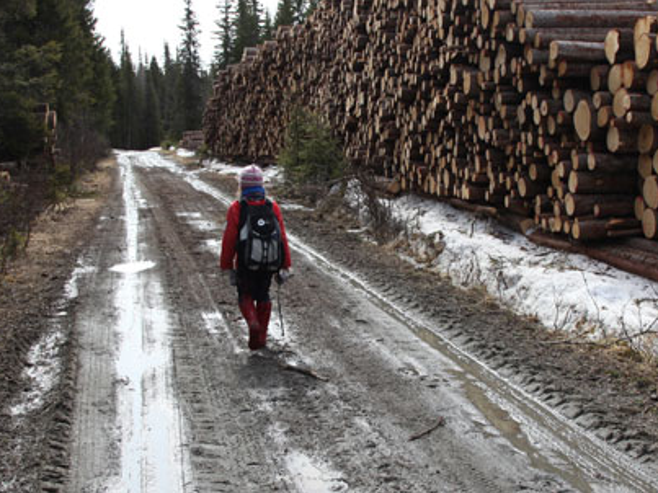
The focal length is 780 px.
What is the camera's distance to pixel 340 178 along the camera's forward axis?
1692 centimetres

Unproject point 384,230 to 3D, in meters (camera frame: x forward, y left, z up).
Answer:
(12.29, -0.89, 0.24)

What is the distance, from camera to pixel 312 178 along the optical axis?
1780 cm

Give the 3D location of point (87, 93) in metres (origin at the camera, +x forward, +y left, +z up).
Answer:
(40.00, 11.91, 7.51)

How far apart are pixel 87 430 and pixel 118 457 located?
1.68 feet

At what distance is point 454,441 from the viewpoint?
490 cm

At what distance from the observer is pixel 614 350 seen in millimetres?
6542

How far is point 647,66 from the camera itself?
26.1 ft

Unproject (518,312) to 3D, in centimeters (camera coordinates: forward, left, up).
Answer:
(812, -201, -70)

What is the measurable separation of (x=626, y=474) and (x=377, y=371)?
2.33 meters

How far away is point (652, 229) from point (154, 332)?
5.31 metres

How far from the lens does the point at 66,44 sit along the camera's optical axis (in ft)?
117

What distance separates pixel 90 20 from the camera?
52.9 m

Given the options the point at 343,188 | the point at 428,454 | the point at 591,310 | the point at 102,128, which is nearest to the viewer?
the point at 428,454

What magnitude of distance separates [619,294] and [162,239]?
7611mm

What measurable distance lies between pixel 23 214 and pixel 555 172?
26.9 ft

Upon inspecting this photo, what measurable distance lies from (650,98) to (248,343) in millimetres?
4872

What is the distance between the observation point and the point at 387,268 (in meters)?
10.3

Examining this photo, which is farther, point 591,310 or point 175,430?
point 591,310

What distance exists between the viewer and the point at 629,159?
28.7 feet

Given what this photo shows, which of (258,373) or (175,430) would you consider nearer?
(175,430)

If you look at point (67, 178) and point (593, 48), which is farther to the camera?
point (67, 178)

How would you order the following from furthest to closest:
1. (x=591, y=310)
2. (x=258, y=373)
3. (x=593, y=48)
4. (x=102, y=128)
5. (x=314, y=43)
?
(x=102, y=128) → (x=314, y=43) → (x=593, y=48) → (x=591, y=310) → (x=258, y=373)
